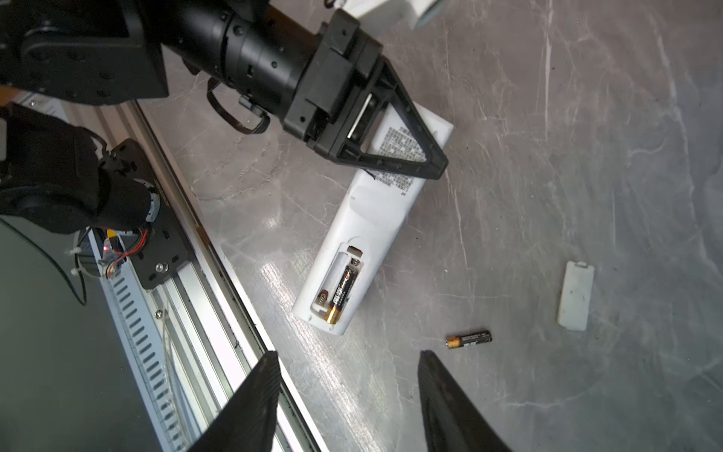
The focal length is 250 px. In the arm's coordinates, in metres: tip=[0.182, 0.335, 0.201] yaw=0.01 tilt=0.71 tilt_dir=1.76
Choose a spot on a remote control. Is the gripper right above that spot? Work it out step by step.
Remote control: at (372, 219)
Going straight down, the gripper lands at: (376, 310)
Gap right in the picture ~ 0.005 m
Gap up in the picture ~ 0.070 m
Picture right, in the arm's axes = (cos(yaw), sin(yaw)) = (cos(0.01), sin(0.01)) = (1.000, 0.010)
Picture up, in the arm's axes = (-sin(yaw), cos(yaw)) = (-0.010, 1.000)
Move = gap right * picture right + gap up * picture up = 0.005 * (1.000, 0.010) + 0.070 * (-0.010, 1.000) = (0.004, 0.070) m
Target = tip + move = (0.182, 0.335) + (0.004, 0.070) = (0.186, 0.405) m
Length of the move = sqrt(0.004**2 + 0.070**2) = 0.070 m
Lined up (within 0.02 m)? 0.070 >= 0.02, so no
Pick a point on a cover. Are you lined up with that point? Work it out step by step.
Cover: at (575, 295)
Going straight down, the gripper lands at: (376, 310)
Gap right in the picture ~ 0.195 m
Gap up in the picture ~ 0.015 m
Picture right, in the arm's axes = (cos(yaw), sin(yaw)) = (cos(0.01), sin(0.01)) = (1.000, 0.010)
Picture up, in the arm's axes = (-sin(yaw), cos(yaw)) = (-0.010, 1.000)
Move = gap right * picture right + gap up * picture up = 0.195 * (1.000, 0.010) + 0.015 * (-0.010, 1.000) = (0.195, 0.017) m
Target = tip + move = (0.182, 0.335) + (0.195, 0.017) = (0.377, 0.352) m
Length of the move = sqrt(0.195**2 + 0.017**2) = 0.196 m
Lined up (within 0.02 m)? 0.196 >= 0.02, so no
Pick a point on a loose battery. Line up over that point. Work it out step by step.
Loose battery: at (469, 338)
Going straight down, the gripper lands at: (376, 310)
Gap right in the picture ~ 0.092 m
Gap up in the picture ~ -0.024 m
Picture right, in the arm's axes = (cos(yaw), sin(yaw)) = (cos(0.01), sin(0.01)) = (1.000, 0.010)
Picture up, in the arm's axes = (-sin(yaw), cos(yaw)) = (-0.010, 1.000)
Move = gap right * picture right + gap up * picture up = 0.092 * (1.000, 0.010) + (-0.024) * (-0.010, 1.000) = (0.092, -0.023) m
Target = tip + move = (0.182, 0.335) + (0.092, -0.023) = (0.274, 0.312) m
Length of the move = sqrt(0.092**2 + (-0.023)**2) = 0.095 m
Lined up before moving (within 0.02 m)? 0.095 >= 0.02, so no
